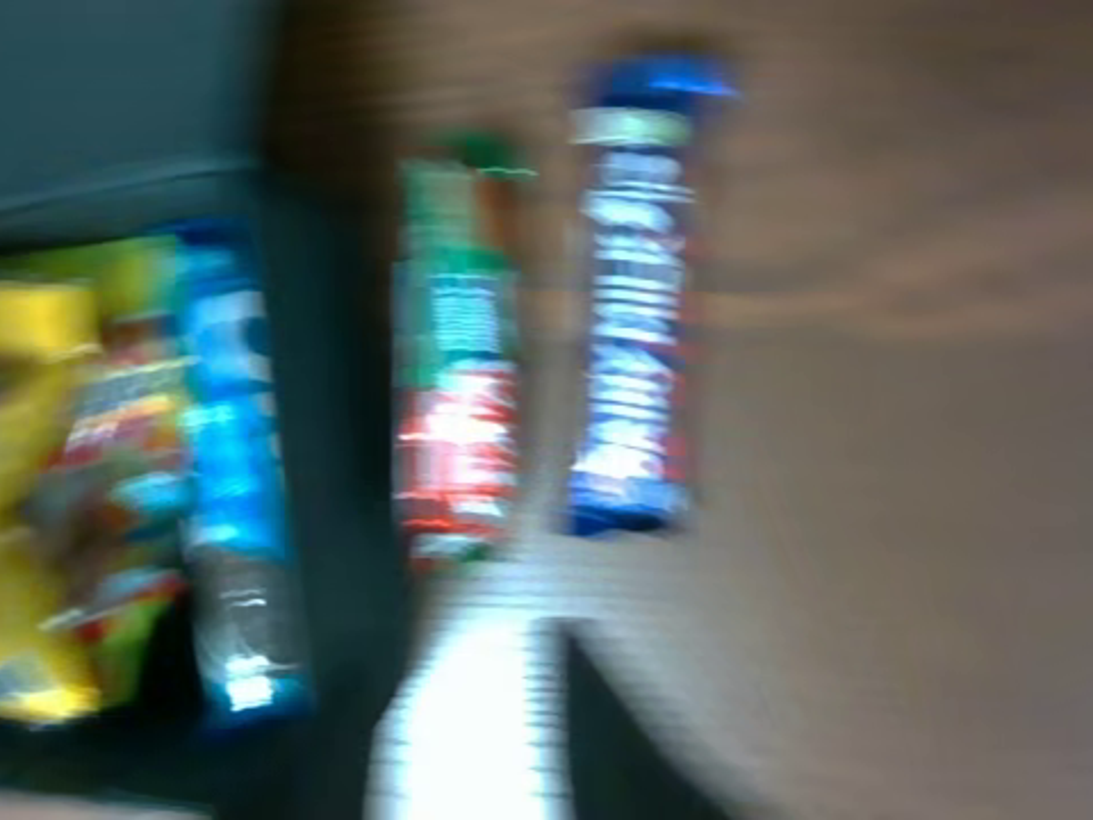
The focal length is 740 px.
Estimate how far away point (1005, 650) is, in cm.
22.7
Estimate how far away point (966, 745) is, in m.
0.233
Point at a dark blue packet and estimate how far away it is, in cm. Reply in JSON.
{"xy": [640, 124], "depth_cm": 21.2}
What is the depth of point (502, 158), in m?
0.240
